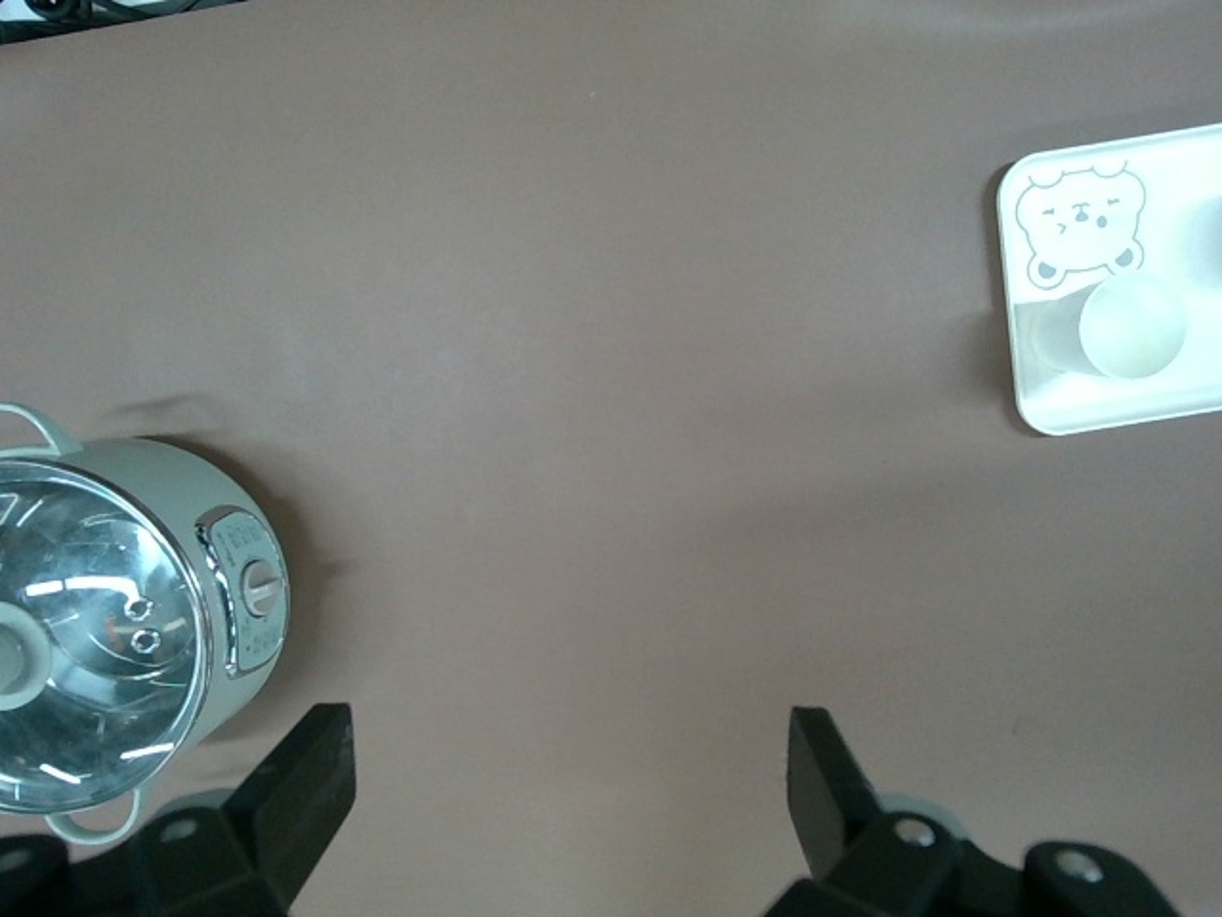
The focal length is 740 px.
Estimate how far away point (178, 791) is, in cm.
63.9
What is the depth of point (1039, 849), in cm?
10.3
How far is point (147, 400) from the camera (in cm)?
60.3
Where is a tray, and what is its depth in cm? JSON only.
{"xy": [1146, 405], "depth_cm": 59.3}
